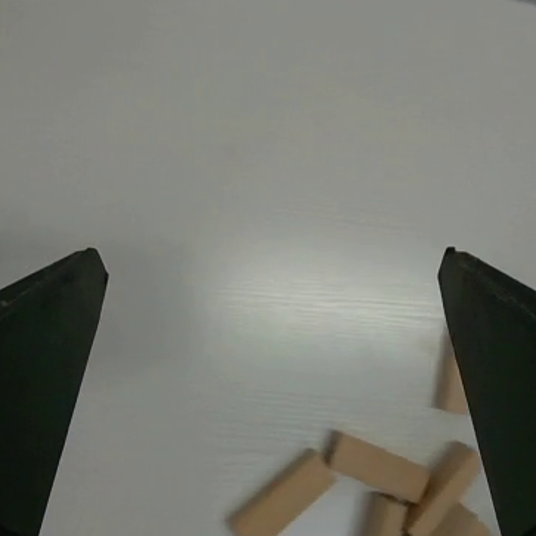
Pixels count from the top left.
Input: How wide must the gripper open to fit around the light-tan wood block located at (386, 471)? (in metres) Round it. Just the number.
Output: 0.03
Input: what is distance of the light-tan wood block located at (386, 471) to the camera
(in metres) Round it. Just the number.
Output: 0.41
